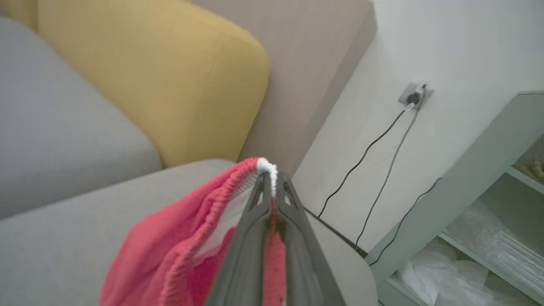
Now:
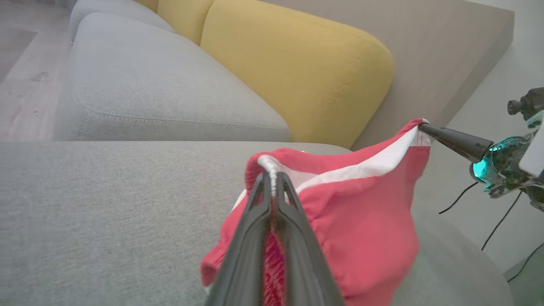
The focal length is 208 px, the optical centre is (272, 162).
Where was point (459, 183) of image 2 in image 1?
[345, 167]
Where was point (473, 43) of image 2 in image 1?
[339, 35]
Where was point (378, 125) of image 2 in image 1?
[265, 123]
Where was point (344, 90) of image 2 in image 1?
[208, 98]
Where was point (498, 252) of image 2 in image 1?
[380, 222]
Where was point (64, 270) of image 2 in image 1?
out of view
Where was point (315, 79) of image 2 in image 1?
[172, 85]
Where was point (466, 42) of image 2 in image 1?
[333, 33]
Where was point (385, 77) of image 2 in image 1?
[258, 75]
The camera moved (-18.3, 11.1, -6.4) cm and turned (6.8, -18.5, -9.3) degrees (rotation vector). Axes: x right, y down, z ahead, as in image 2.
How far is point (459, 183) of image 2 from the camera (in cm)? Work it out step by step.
In image 1: (345, 167)
Lens distortion: too large to triangulate
Estimated depth ~ 82.5 cm
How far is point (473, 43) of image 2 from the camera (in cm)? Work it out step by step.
In image 1: (339, 35)
Lens distortion: too large to triangulate
Estimated depth ~ 60.2 cm
